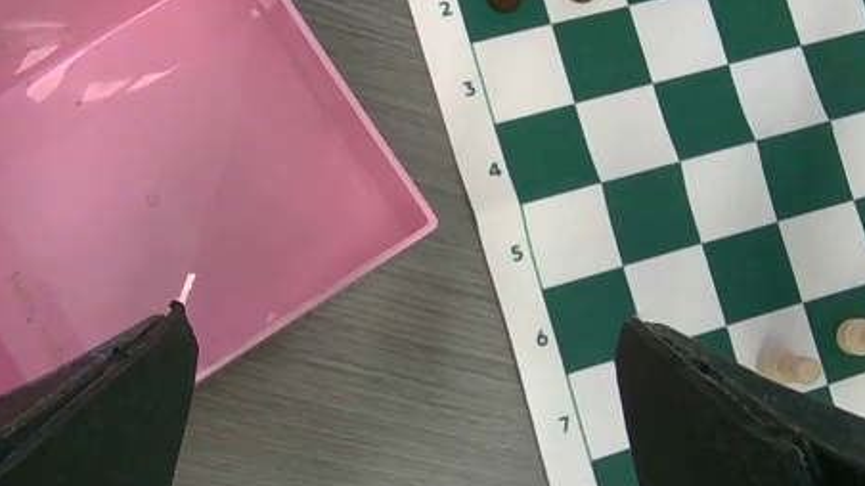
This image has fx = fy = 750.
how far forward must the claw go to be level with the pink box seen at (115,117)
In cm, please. Close to 15.6 cm.
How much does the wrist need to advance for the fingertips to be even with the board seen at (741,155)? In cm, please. 15.8 cm from the fingertips.
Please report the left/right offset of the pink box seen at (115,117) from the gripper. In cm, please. 12.3 cm left, more or less.
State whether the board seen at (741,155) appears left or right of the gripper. Going by the photo, right.
